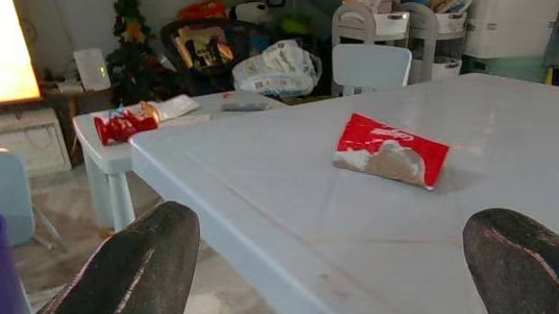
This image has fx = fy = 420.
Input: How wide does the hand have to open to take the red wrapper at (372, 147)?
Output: 4.8cm
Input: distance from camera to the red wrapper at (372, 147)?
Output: 41.5cm
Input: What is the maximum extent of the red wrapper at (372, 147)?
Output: 10.5cm
